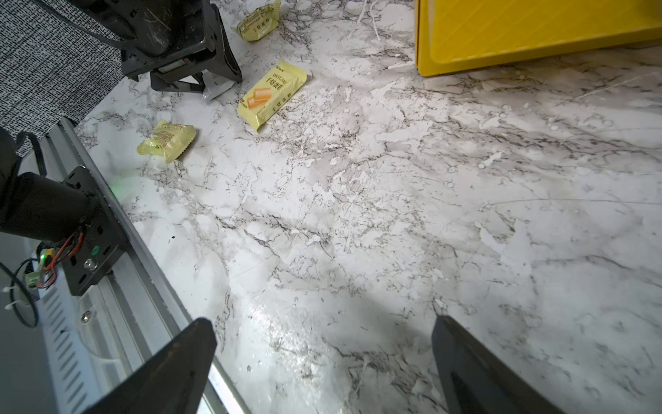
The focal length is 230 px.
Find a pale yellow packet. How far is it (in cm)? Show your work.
Position in the image: (283, 79)
Endpoints: (244, 118), (297, 67)
Span in pixels = √((297 − 244)² + (118 − 67)²) = 74 px
Physical span ≈ 8.5 cm
Depth = focal length × physical span ÷ span in pixels = 230 × 8.5 ÷ 74 = 26.4 cm
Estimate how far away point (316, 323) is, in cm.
17.0
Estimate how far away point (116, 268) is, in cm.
25.6
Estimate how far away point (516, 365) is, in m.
0.129
